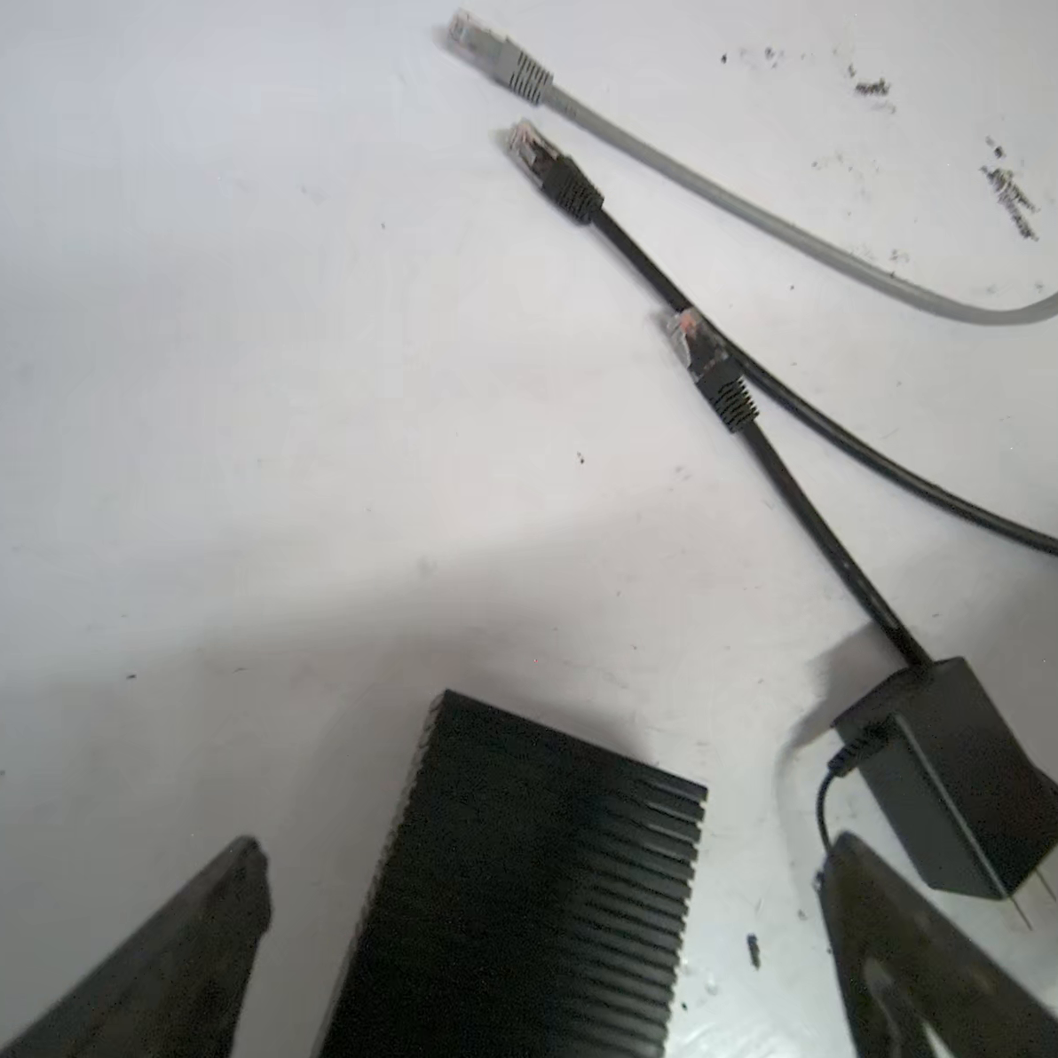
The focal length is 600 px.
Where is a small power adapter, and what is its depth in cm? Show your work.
Position in the image: (950, 774)
Endpoints: (894, 827), (1015, 737)
Apparent size = √((1015 − 894)² + (827 − 737)²) = 151 px
Physical size ≈ 4.1 cm
Depth = focal length × physical size / apparent size = 600 × 4.1 / 151 = 16.3 cm
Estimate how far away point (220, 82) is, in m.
0.212
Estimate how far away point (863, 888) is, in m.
0.083
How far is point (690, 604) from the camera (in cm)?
18.5
